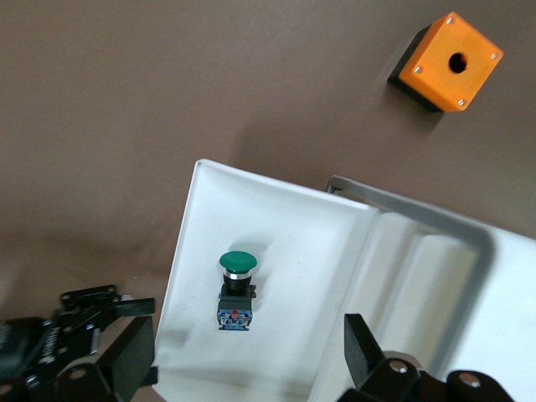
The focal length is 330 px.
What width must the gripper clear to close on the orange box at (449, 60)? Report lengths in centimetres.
9.5 cm

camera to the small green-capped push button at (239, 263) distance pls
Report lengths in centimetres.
32.9 cm

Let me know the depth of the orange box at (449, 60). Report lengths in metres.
0.354 m

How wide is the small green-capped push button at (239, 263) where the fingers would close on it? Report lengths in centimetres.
3.7 cm

